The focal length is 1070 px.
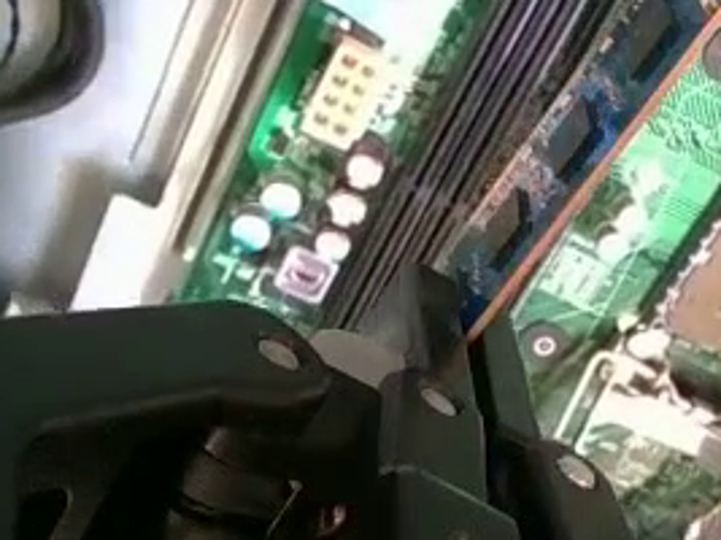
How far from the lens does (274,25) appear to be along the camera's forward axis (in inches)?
8.92

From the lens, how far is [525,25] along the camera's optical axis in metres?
0.21

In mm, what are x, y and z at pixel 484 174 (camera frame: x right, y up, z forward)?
(26, 19, 223)

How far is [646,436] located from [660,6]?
0.454 ft

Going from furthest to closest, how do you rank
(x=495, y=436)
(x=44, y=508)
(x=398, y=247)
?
(x=398, y=247)
(x=495, y=436)
(x=44, y=508)

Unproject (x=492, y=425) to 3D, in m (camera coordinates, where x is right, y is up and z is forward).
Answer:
(0.016, -0.019, 0.130)

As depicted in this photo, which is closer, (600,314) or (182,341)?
(182,341)

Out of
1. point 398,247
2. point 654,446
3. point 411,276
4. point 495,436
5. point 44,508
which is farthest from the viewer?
point 654,446

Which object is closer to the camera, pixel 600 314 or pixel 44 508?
pixel 44 508

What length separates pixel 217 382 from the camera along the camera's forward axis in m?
0.10

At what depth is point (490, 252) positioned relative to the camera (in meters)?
0.15

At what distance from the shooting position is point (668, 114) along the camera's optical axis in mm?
222

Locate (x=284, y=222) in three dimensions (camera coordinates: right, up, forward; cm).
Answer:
(-1.6, 1.0, 23.1)

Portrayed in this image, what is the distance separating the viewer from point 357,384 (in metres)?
0.12

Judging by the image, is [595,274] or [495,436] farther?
[595,274]

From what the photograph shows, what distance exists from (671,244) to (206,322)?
150 mm

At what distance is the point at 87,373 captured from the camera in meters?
0.09

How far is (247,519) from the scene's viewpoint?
0.11m

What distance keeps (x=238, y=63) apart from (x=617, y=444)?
0.13 meters

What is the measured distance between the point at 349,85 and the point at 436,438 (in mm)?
111

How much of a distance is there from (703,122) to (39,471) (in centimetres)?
17.5

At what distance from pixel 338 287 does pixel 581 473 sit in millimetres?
116

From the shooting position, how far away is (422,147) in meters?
0.22
